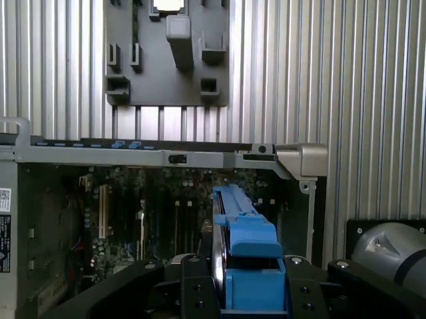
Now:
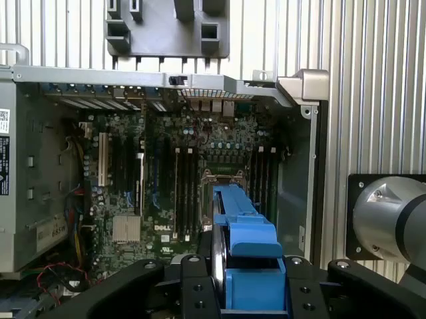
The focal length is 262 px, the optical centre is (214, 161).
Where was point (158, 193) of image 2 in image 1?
[158, 243]
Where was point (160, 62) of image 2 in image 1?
[160, 110]
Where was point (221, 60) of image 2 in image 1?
[221, 108]
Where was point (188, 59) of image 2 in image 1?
[188, 107]
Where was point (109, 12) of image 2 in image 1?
[109, 65]
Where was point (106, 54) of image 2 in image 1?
[106, 104]
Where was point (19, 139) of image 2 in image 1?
[21, 215]
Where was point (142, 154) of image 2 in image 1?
[142, 214]
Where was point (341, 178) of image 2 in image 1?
[340, 225]
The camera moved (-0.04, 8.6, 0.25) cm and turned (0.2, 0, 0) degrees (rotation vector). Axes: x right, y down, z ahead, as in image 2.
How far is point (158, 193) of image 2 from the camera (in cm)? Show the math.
Same point in image 1: (158, 243)
Lens distortion: small
With the camera's turn undone = (158, 243) rotated by (-0.2, 0, 0) degrees = (158, 244)
Disparity in y = 244 - 193 = 51 px
Pixels from centre = 244 - 161 = 83 px
Depth = (focal length · move down - pixels from centre · move ahead) / disparity = (262 · 8.6 - 83 · 0.25) / 51 = (2253.2 - 20.75) / 51 = 2232.45 / 51 = 43.8 cm
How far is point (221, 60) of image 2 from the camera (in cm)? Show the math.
Same point in image 1: (221, 108)
Lens distortion: small
With the camera's turn undone = (221, 108) rotated by (-0.2, 0, 0) degrees = (221, 109)
Disparity in y = 109 - 60 = 49 px
Pixels from centre = 109 - 161 = -52 px
Depth = (focal length · move down - pixels from centre · move ahead) / disparity = (262 · 8.6 - (-52) · 0.25) / 49 = (2253.2 - (-13)) / 49 = 2266.2 / 49 = 46.2 cm
